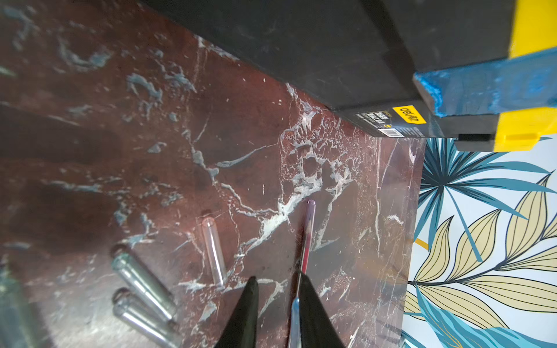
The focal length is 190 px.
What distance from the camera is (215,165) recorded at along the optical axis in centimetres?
13.8

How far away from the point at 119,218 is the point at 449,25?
0.162 metres

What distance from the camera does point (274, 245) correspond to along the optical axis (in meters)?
0.185

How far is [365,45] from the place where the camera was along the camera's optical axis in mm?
101

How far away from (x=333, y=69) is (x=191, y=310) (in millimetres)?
183

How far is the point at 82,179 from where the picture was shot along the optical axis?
0.093 m

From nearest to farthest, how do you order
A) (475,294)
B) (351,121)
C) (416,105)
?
(416,105) < (351,121) < (475,294)

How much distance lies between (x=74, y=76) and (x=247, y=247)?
14.1 centimetres

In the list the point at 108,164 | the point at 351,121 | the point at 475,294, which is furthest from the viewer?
the point at 475,294

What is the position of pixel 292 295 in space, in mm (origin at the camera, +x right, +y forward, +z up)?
(15, 210, -124)

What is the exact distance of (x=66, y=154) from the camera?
0.089 metres

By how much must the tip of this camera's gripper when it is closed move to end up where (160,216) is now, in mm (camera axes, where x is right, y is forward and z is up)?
(-71, 22, 26)

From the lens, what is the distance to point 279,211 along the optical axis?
0.610ft

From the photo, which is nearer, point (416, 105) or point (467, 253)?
point (416, 105)

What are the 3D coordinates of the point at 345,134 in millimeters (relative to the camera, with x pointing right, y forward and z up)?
(87, 253, 48)

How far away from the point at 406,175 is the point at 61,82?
1.812 feet

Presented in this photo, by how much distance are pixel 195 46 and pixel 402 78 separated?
0.439ft

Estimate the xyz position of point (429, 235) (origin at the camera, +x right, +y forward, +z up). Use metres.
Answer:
(0.457, 0.586, -0.176)

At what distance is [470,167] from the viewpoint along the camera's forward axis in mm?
534

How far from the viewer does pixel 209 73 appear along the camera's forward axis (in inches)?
5.10

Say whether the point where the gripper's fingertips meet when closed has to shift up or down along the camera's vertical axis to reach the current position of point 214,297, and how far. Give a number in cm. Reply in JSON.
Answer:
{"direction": "down", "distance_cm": 3.7}

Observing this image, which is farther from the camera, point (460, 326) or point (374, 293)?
point (460, 326)

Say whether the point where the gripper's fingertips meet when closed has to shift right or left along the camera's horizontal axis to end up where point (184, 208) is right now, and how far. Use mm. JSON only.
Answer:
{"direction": "left", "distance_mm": 61}

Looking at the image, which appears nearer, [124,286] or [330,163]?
[124,286]

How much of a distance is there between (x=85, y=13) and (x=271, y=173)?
137 millimetres

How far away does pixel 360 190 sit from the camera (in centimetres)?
29.8

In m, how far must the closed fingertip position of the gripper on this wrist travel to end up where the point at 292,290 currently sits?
0.133
